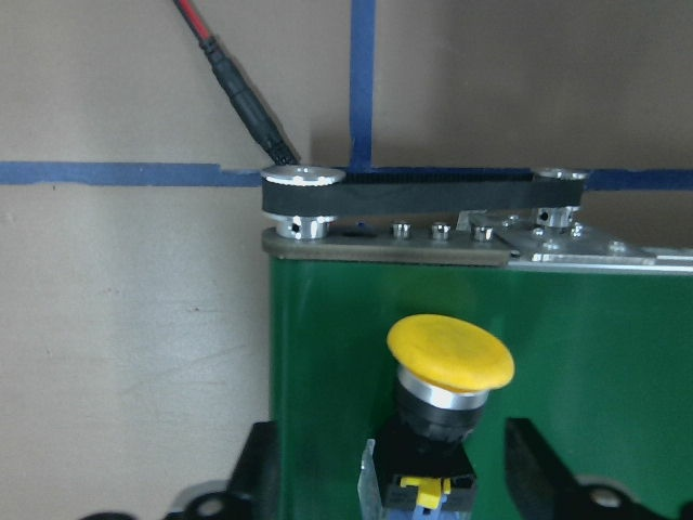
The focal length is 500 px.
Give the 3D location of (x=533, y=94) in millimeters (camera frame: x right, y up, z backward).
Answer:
(81, 74, -222)

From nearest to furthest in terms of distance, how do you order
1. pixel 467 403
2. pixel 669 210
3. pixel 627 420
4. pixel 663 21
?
1. pixel 467 403
2. pixel 627 420
3. pixel 663 21
4. pixel 669 210

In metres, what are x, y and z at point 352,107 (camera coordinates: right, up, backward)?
(0.001, 0.067, -0.218)

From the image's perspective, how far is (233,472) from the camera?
0.123 m

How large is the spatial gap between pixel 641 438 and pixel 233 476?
0.164 meters

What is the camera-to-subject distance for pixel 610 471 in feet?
0.660

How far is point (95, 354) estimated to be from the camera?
0.811 ft

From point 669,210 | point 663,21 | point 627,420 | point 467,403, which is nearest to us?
point 467,403

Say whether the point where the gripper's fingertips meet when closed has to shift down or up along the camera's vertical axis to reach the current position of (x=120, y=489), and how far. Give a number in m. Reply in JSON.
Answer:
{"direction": "down", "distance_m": 0.066}

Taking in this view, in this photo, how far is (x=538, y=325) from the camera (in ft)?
0.580

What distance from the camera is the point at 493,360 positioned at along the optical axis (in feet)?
0.533

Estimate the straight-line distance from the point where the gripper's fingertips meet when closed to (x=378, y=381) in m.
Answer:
0.025

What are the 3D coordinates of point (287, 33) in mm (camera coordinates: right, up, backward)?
(-26, 94, -207)

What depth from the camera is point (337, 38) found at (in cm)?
20.9

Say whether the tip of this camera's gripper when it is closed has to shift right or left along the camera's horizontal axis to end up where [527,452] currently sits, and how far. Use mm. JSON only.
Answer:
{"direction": "right", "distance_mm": 34}

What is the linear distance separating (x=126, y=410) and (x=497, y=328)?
7.59 inches

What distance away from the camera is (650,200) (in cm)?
24.0

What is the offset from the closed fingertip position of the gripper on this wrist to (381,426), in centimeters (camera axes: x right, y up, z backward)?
(-0.1, -0.3, -2.4)

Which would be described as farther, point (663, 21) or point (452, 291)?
point (663, 21)

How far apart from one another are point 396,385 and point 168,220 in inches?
5.07

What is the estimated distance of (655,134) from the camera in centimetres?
23.1

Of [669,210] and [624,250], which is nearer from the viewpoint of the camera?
[624,250]

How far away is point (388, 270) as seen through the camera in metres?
0.165

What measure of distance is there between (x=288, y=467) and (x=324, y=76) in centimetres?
15.8

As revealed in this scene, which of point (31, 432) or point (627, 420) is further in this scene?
point (31, 432)

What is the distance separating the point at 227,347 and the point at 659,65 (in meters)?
0.239

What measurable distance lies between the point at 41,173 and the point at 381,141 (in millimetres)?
149
